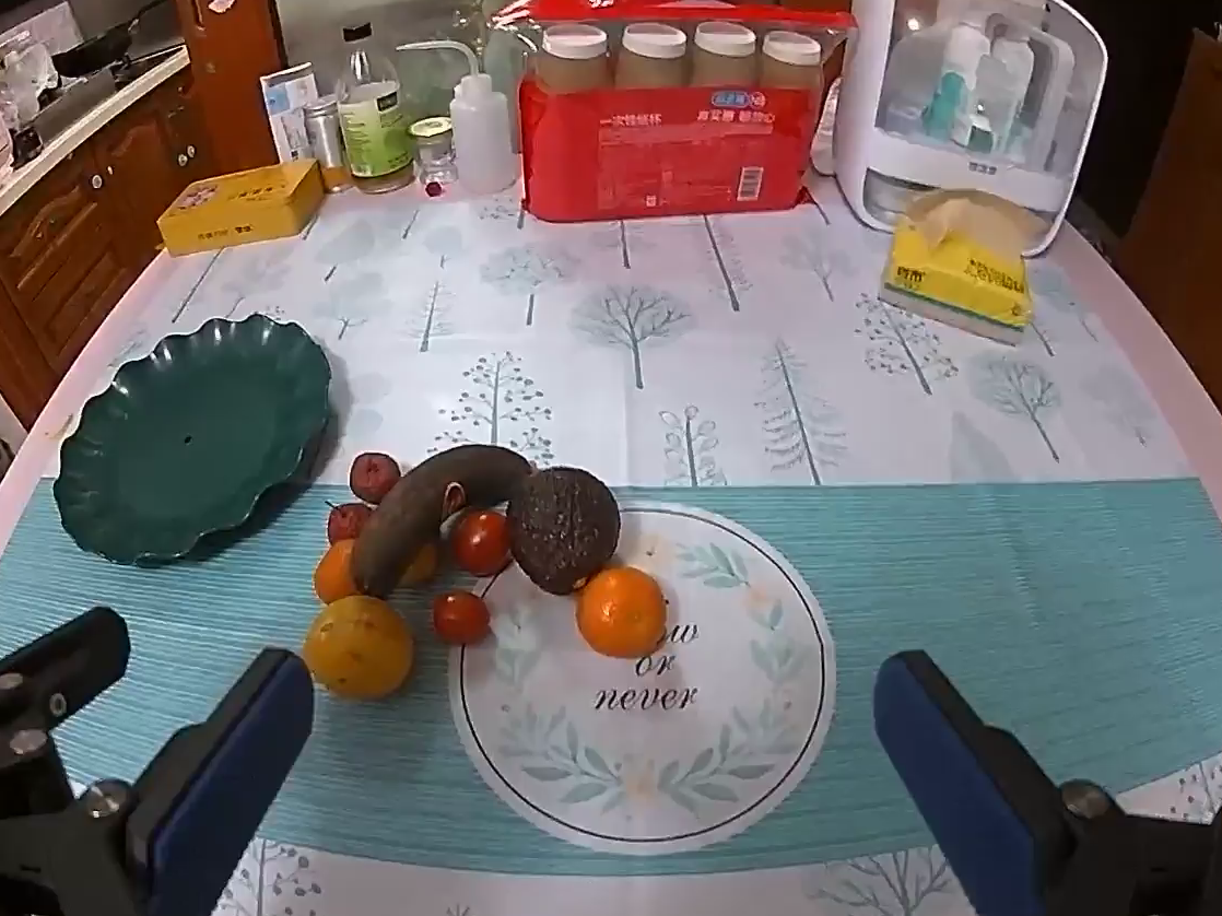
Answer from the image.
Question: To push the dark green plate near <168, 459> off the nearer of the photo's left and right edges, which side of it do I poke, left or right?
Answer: right

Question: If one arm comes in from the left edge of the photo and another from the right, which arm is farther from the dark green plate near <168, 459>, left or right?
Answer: right

